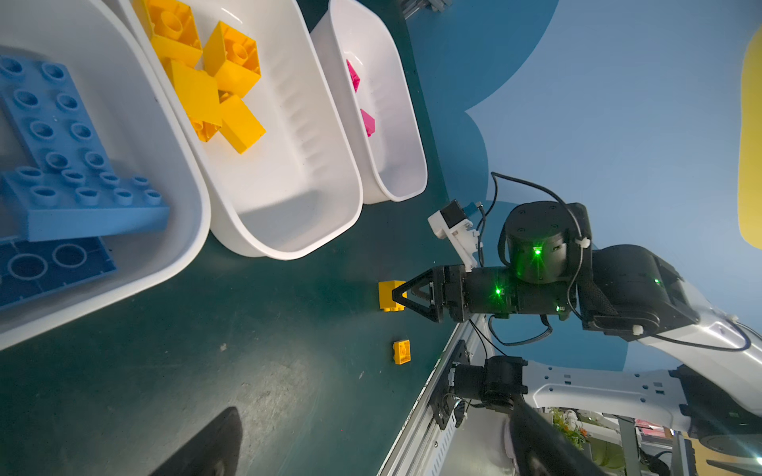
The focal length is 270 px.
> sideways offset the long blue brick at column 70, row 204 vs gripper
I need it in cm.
16.3 cm to the left.
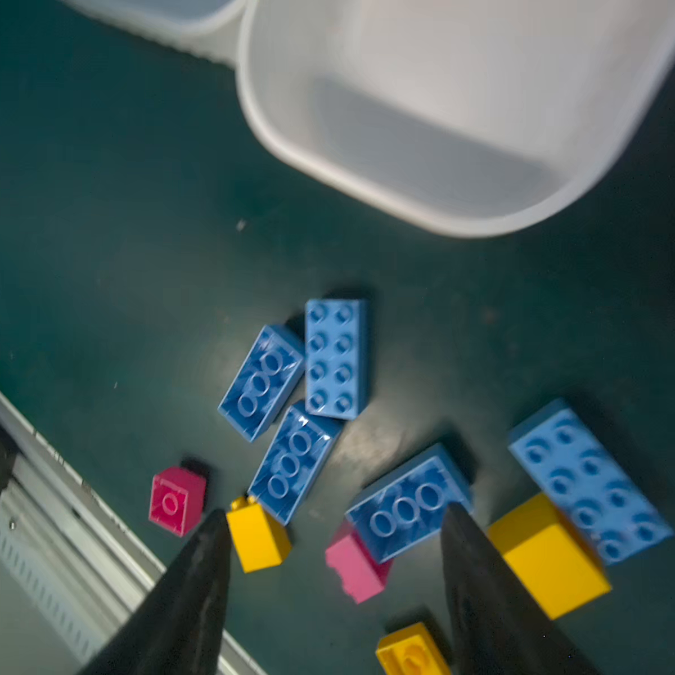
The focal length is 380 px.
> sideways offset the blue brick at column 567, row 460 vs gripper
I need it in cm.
11.5 cm to the right.
